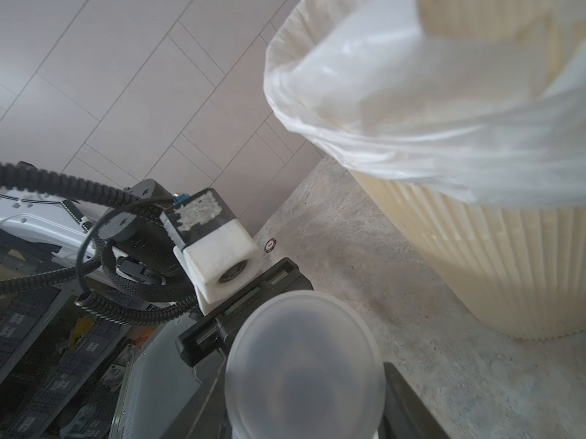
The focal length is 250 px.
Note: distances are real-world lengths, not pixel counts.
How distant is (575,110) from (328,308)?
73 millimetres

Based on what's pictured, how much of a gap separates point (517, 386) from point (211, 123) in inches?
28.99

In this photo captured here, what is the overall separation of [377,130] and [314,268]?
432 mm

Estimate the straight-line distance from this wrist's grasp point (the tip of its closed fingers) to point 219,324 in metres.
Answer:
0.107

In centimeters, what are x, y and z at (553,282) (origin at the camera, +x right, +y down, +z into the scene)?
(15.0, 3.4, 13.2)

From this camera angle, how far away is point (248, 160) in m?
0.740

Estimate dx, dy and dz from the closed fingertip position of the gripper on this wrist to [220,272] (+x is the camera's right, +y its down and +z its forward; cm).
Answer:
(-4.0, -3.1, 2.8)

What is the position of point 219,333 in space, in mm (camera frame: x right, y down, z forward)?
(-53, 78, 178)

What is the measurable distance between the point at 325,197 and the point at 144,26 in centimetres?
52.1

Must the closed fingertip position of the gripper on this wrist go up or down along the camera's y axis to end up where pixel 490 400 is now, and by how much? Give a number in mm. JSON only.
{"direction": "down", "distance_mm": 104}

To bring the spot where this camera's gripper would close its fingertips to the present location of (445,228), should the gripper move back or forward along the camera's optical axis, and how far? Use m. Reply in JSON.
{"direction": "forward", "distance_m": 0.026}

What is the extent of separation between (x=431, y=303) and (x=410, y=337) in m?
0.047

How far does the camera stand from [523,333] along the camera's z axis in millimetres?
208

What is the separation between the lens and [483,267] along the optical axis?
5.25 inches

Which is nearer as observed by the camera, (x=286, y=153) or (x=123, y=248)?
(x=123, y=248)

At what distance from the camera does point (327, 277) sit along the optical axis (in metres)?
0.451

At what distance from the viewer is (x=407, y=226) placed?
13.9 cm

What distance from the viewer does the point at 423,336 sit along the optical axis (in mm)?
285

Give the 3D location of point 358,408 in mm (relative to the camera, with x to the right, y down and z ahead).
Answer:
(20, 54, 71)

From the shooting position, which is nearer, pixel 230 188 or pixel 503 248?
pixel 503 248

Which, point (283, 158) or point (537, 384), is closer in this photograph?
point (537, 384)

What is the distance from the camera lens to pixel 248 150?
72.9 cm

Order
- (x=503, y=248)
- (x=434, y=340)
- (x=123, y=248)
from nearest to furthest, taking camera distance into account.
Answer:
(x=503, y=248) → (x=123, y=248) → (x=434, y=340)

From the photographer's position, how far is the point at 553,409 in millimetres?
187

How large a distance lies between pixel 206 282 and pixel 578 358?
0.308 m

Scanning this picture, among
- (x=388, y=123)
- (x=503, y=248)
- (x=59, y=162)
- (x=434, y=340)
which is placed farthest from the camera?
(x=59, y=162)

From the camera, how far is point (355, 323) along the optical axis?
80mm
